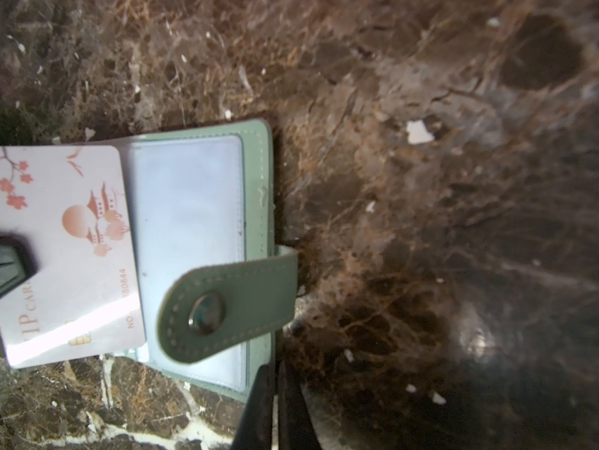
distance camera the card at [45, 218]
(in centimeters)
I'd estimate 9.3 cm.
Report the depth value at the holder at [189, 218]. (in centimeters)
Maybe 9.7 cm.
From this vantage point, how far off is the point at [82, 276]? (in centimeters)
10.0 cm.
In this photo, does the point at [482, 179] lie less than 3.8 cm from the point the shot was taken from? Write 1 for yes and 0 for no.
0
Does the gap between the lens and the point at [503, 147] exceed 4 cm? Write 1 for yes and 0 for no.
1
